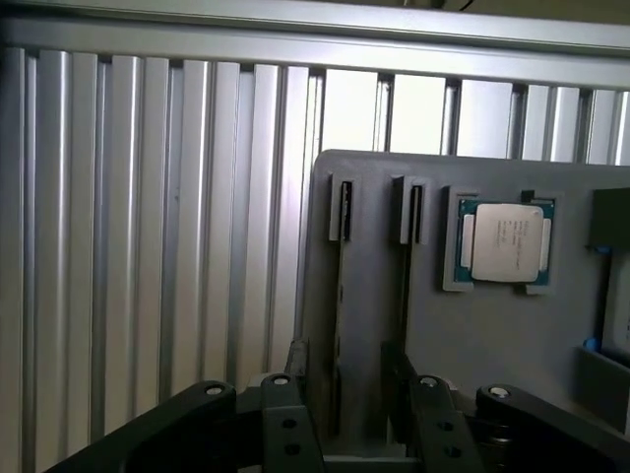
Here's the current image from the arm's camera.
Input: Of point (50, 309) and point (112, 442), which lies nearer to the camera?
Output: point (112, 442)
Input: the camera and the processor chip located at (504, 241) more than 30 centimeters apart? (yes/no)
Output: no
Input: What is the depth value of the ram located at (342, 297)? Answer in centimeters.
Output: 21.9 centimeters
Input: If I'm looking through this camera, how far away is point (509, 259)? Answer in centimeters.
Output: 20.9 centimeters
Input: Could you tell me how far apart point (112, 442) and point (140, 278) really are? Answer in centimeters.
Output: 15.8 centimeters
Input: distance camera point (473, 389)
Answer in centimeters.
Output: 22.7 centimeters
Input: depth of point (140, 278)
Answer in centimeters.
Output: 22.5 centimeters
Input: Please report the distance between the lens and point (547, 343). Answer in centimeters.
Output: 22.7 centimeters
